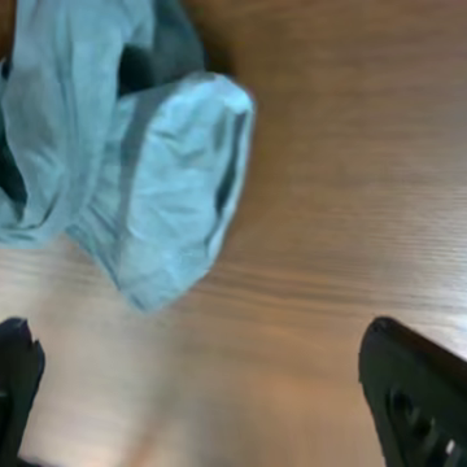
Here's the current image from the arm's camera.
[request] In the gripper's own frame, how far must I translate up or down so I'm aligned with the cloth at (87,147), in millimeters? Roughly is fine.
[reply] 22 mm up
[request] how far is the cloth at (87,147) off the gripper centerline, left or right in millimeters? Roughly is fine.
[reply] 57 mm to the left
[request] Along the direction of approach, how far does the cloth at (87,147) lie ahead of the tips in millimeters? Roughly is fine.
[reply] 138 mm
